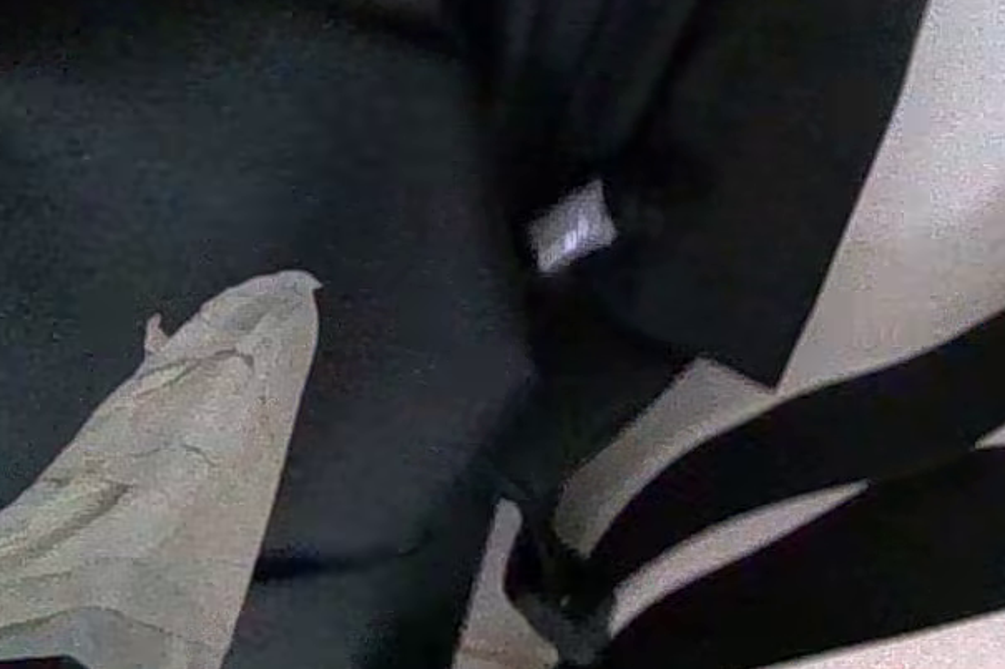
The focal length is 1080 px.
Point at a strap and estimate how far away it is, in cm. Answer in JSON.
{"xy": [984, 530], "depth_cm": 27.4}
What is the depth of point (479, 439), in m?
0.215
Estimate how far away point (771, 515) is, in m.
0.278
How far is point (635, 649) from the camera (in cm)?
27.4
